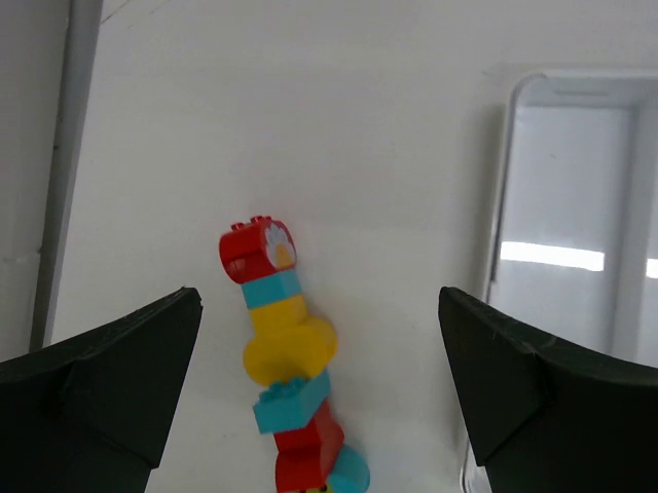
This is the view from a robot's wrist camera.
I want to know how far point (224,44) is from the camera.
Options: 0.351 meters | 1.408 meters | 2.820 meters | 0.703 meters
0.351 meters
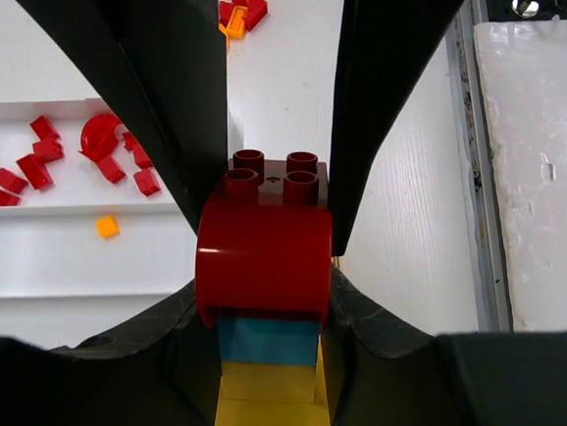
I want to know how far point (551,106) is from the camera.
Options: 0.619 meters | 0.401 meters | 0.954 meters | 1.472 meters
0.401 meters
